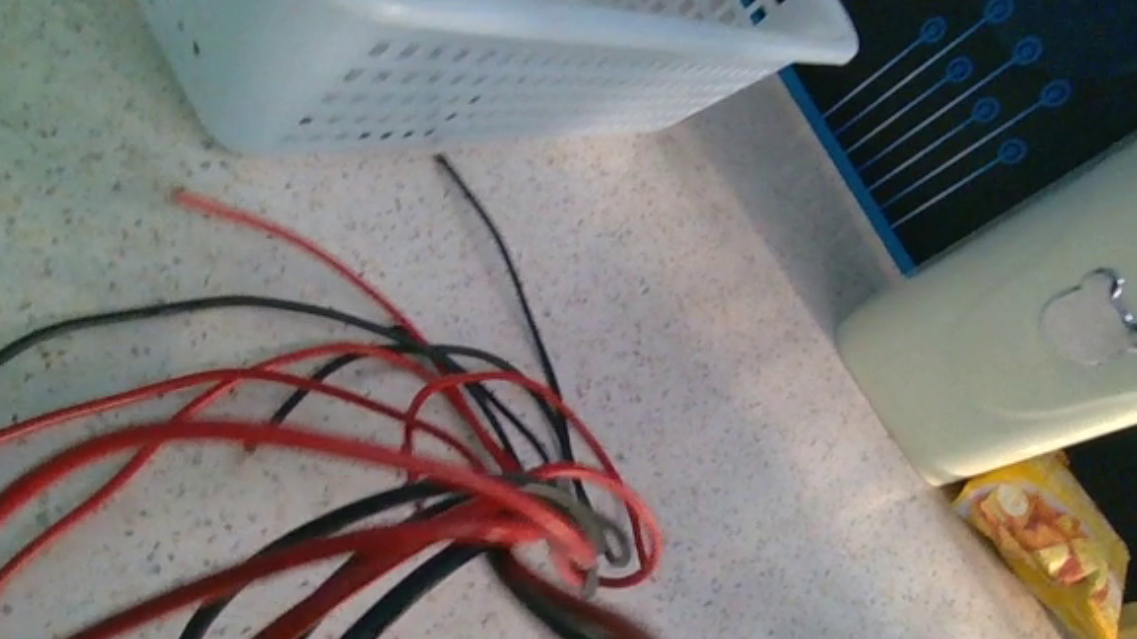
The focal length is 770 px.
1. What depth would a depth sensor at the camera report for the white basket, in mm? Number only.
228
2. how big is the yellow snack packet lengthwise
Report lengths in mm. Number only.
110
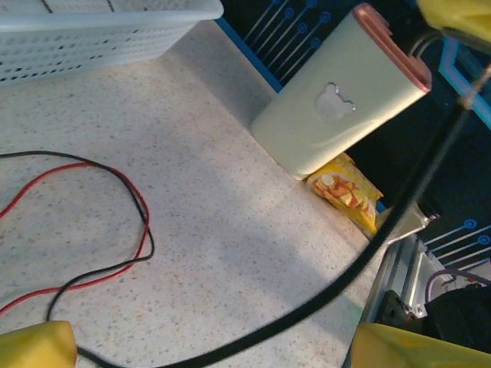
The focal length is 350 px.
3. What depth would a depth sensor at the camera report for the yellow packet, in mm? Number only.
523
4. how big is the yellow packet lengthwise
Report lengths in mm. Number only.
114
